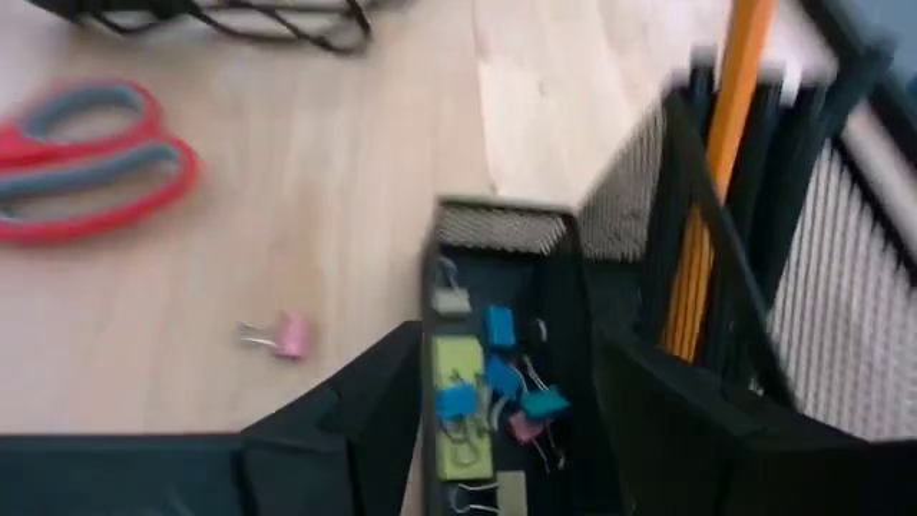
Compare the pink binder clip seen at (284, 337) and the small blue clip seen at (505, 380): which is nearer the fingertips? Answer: the small blue clip
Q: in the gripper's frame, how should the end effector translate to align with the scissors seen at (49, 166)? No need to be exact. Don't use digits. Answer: six inches to the left, then one inch up
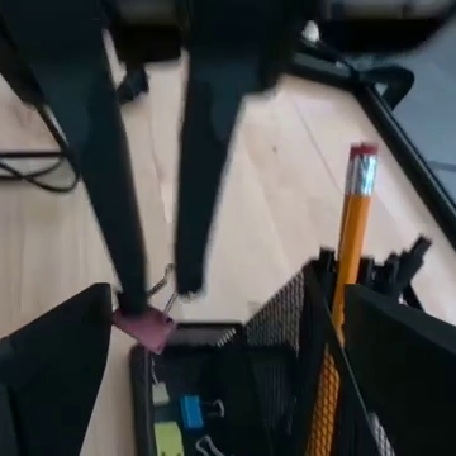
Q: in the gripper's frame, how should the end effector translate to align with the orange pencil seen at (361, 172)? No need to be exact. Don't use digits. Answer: two inches to the right, then one inch up
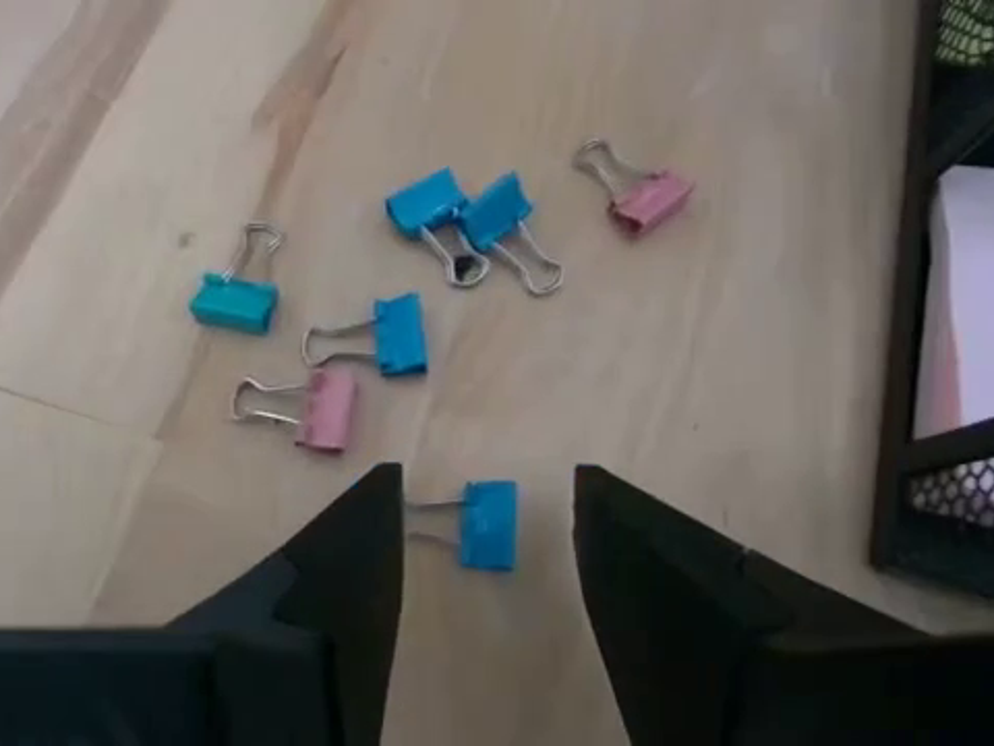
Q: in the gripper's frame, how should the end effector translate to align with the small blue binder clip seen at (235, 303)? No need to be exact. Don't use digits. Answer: two inches to the left, then one inch up
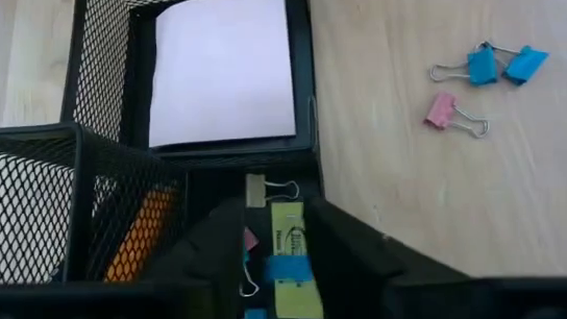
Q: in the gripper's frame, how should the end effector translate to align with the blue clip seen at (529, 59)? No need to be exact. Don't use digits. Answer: five inches to the right, then two inches up
